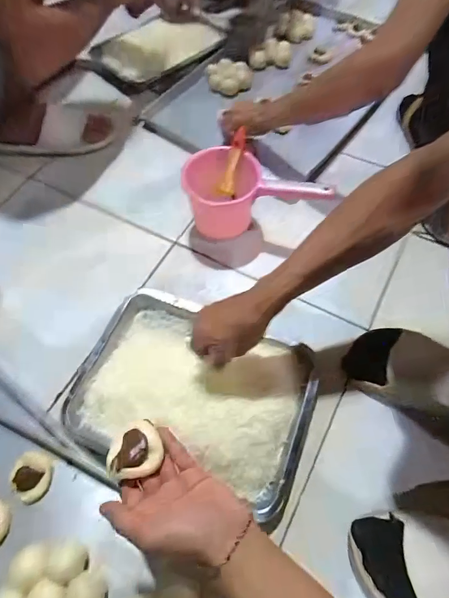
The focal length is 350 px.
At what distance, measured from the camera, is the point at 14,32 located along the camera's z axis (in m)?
0.815

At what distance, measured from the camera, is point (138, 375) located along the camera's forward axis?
554 millimetres

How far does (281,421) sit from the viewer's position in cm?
50.0

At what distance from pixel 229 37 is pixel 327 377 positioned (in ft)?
3.380

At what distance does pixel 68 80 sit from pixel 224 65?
409 mm

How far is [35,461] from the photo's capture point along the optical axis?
462mm

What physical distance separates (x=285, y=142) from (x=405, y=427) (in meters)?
0.637

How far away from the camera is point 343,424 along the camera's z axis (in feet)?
1.731

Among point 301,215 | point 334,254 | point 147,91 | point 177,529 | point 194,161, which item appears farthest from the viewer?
point 147,91

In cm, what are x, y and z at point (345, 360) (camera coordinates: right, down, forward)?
(19.1, 9.7, 55.8)

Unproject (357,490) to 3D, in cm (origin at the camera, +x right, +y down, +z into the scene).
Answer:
(18.6, 26.8, 49.3)

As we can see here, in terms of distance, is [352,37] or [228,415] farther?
[352,37]

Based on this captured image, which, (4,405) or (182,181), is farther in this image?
(182,181)

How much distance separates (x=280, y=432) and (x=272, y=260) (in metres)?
0.314

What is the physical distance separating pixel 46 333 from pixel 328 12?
1.238 meters

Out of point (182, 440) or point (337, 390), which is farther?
point (337, 390)

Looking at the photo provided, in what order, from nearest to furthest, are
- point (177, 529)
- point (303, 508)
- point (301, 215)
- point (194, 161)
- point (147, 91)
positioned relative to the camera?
point (177, 529)
point (303, 508)
point (194, 161)
point (301, 215)
point (147, 91)

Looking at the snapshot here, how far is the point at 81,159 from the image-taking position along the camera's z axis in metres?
0.814

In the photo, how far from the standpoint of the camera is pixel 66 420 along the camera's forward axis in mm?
510

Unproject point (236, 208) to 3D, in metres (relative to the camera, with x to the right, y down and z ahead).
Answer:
(0.020, -0.156, 0.605)

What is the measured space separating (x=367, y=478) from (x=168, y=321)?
1.256 feet

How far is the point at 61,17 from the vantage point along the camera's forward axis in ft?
2.473

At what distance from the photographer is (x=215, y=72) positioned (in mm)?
872
